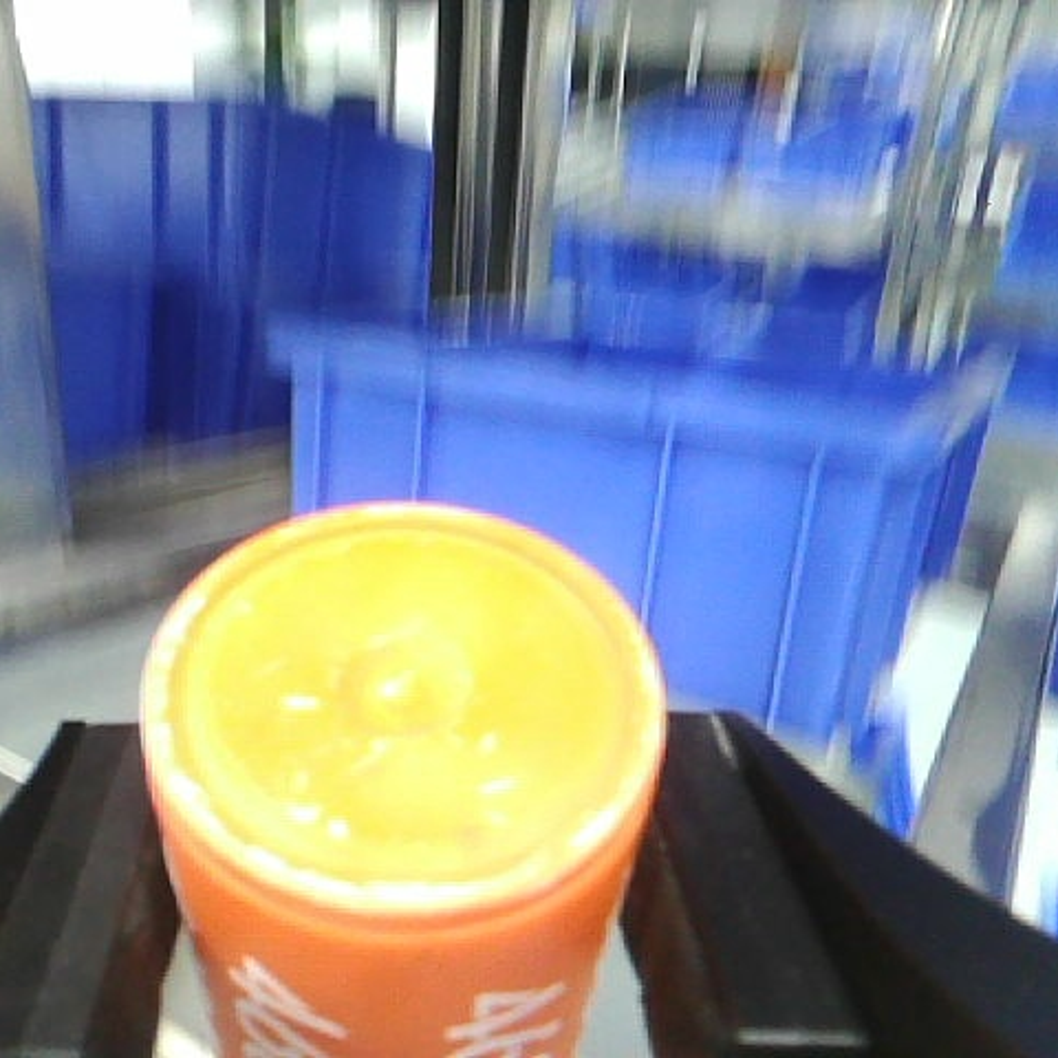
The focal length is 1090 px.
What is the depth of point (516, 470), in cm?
56.7
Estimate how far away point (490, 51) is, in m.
0.959
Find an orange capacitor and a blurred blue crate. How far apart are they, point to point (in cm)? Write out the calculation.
Orange capacitor: pixel (406, 706), depth ≈ 9.4 cm
Blurred blue crate: pixel (651, 508), depth ≈ 53.2 cm
Gap in the image plane ≈ 12.9 cm
Depth gap = 53.2 − 9.4 = 43.8 cm
Straight-line distance = √(gap in the image plane² + depth gap²) = √(12.9² + 43.8²) = 45.7 cm
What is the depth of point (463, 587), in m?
0.102
